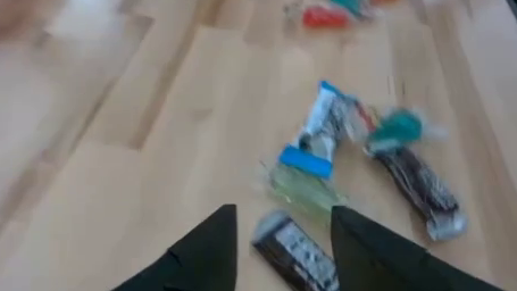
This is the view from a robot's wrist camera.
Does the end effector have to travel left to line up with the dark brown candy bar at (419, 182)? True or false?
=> false
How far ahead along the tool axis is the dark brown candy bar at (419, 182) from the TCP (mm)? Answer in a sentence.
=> I'd say 116 mm.
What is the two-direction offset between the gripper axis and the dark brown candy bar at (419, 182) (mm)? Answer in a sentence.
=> It's 95 mm right and 39 mm down in the gripper's frame.
